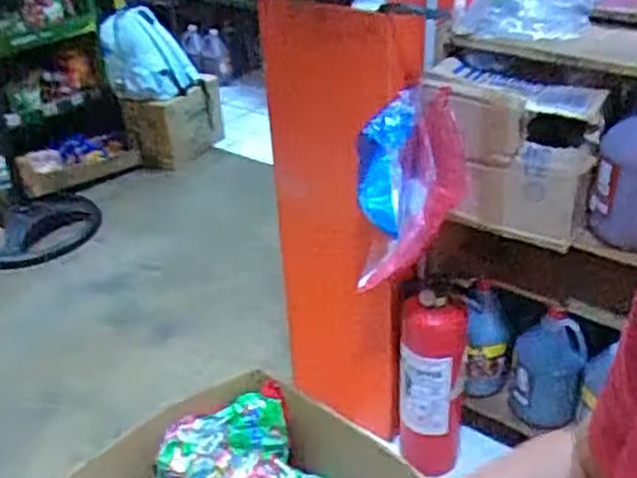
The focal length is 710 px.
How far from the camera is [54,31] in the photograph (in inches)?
98.64

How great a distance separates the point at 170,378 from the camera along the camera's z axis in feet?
6.34

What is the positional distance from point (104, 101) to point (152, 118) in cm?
18.6

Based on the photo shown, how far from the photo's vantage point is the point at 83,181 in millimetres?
2786

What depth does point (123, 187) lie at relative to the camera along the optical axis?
2684 mm

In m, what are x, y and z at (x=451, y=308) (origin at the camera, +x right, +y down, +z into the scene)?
(0.263, 0.137, 1.394)

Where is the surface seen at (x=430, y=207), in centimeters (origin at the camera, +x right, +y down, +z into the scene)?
(17.6, -4.9, 111.6)

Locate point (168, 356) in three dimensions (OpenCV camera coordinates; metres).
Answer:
(-0.410, 0.320, 1.968)

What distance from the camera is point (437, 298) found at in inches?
54.61

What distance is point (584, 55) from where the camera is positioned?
1134 mm

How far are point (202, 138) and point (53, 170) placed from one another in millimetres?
581

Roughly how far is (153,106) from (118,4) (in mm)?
417

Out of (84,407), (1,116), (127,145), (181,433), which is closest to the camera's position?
(181,433)

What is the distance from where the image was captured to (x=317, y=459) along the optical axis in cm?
84.5

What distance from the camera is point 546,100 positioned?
3.660ft

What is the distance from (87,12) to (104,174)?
610 millimetres

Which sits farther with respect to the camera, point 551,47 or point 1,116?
point 1,116

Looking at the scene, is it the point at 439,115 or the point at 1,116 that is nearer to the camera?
the point at 439,115

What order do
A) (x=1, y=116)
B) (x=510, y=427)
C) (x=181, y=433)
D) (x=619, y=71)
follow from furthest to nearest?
1. (x=1, y=116)
2. (x=510, y=427)
3. (x=619, y=71)
4. (x=181, y=433)

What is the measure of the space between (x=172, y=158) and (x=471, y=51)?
1.92 m

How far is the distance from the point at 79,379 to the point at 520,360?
1.12 m

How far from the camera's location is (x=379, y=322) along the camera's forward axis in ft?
5.13

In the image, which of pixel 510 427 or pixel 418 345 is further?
pixel 510 427
